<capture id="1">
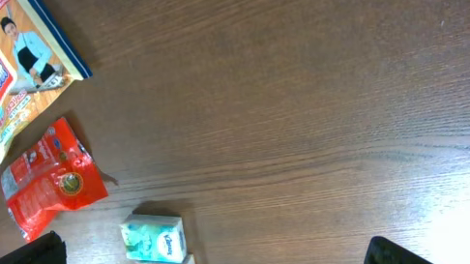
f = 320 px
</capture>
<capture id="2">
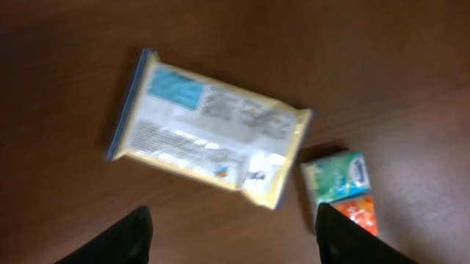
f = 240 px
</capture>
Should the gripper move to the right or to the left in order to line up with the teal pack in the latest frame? Right
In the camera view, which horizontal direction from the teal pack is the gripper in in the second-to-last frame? Right
